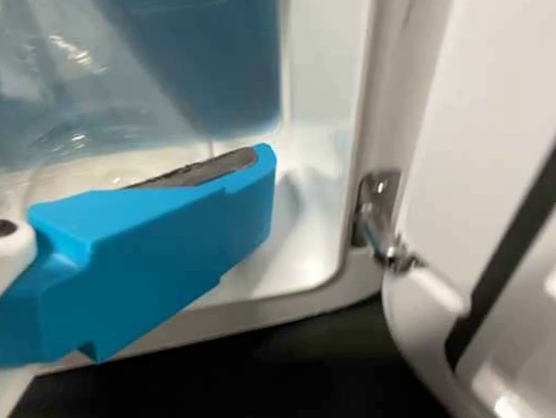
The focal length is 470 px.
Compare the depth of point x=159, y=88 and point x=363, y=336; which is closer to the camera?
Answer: Point x=363, y=336
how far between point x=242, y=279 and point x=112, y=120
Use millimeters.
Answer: 84 mm
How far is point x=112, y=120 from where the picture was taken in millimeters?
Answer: 178 mm
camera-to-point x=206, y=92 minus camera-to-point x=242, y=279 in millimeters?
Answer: 38 mm
